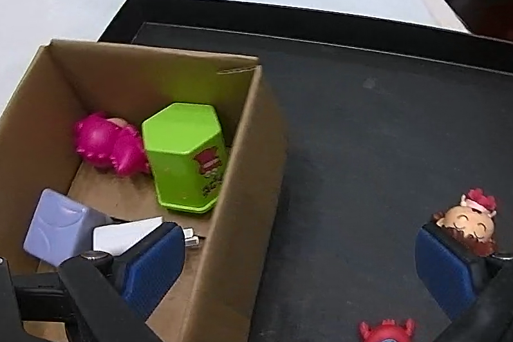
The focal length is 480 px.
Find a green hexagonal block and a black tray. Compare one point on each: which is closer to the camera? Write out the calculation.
Green hexagonal block: at (182, 136), depth ≈ 27.7 cm
Black tray: at (400, 118), depth ≈ 34.6 cm
Compare the depths: 27.7 < 34.6
Closer: green hexagonal block
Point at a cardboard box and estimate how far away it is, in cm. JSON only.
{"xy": [204, 316], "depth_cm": 19.9}
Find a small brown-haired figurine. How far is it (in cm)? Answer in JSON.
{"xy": [468, 223], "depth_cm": 27.1}
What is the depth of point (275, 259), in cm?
29.9
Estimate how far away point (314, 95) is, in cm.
36.5
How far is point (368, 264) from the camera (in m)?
0.292
